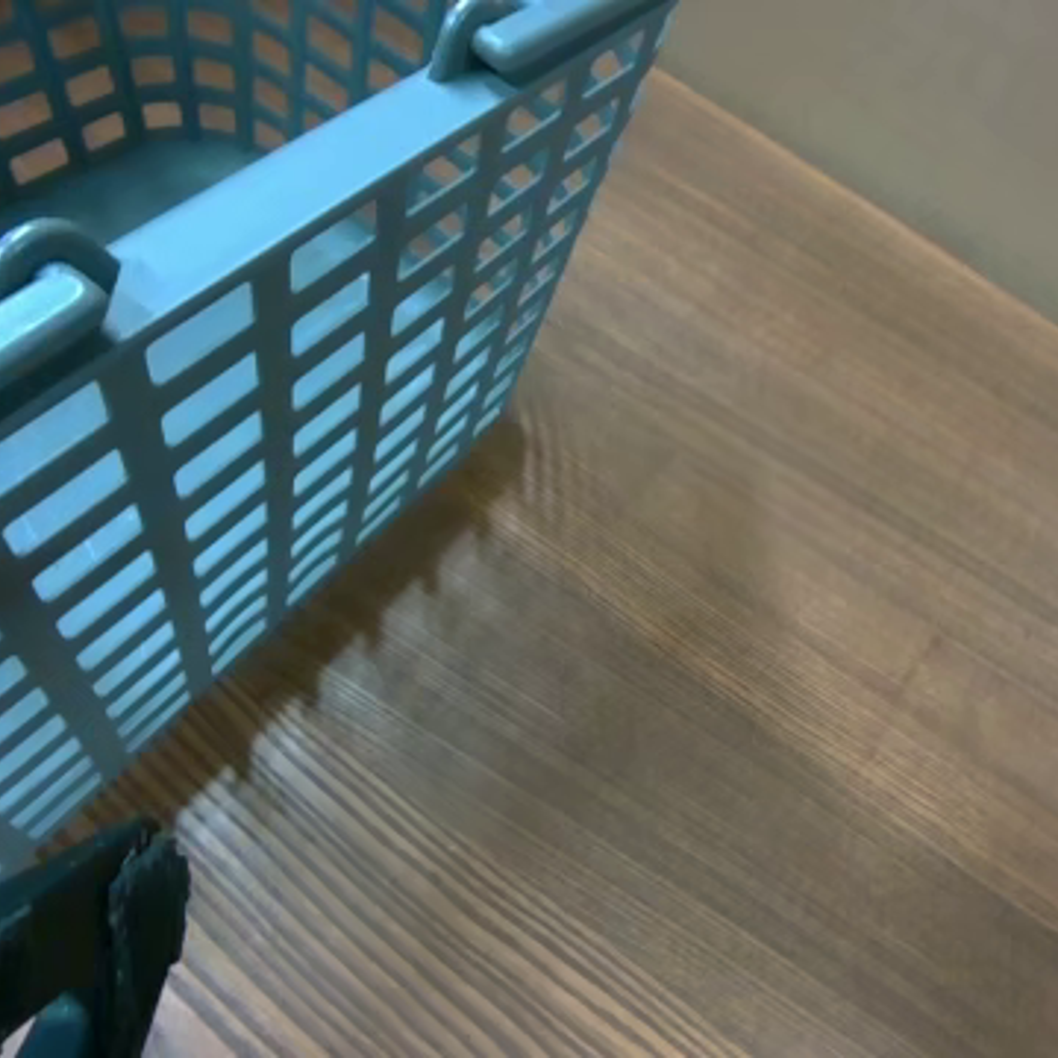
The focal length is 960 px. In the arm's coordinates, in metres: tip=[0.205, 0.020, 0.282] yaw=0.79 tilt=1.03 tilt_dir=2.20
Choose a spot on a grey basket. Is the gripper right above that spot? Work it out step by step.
Grey basket: pixel (92, 409)
Spot straight below the gripper: (428, 1043)
Offset right in the image ≈ -0.089 m
Offset up in the image ≈ 0.087 m
Image right, in the arm's axes = (cos(yaw), sin(yaw)) = (cos(0.79), sin(0.79)) = (0.704, 0.710)
Image up, in the arm's axes = (-sin(yaw), cos(yaw)) = (-0.710, 0.704)
Move = offset right · image right + offset up · image up = -0.089 · (0.704, 0.710) + 0.087 · (-0.710, 0.704) = (-0.124, -0.002) m
New position = tip + move = (0.205, 0.020) + (-0.124, -0.002) = (0.081, 0.018) m
Length of the move = √((-0.124)² + (-0.002)²) = 0.124 m
Lined up (within 0.02 m)? 0.124 ≥ 0.02, so no
